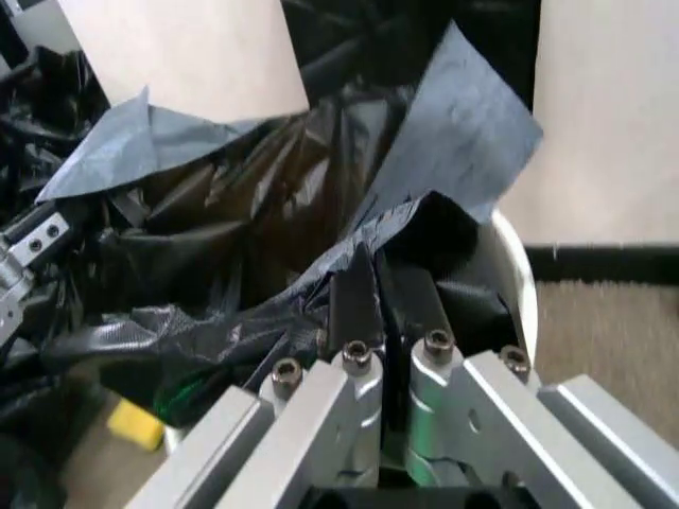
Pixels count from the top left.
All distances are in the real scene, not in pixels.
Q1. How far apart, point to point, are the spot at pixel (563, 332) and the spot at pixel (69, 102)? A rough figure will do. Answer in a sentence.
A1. A string stretched from the spot at pixel (563, 332) to the spot at pixel (69, 102) would measure 1053 millimeters.

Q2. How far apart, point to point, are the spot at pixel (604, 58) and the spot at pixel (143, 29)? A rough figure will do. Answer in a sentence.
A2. A string stretched from the spot at pixel (604, 58) to the spot at pixel (143, 29) would measure 653 millimeters.

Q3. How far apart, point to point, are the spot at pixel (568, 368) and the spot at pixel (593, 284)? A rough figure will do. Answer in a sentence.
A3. A string stretched from the spot at pixel (568, 368) to the spot at pixel (593, 284) would measure 123 millimeters.

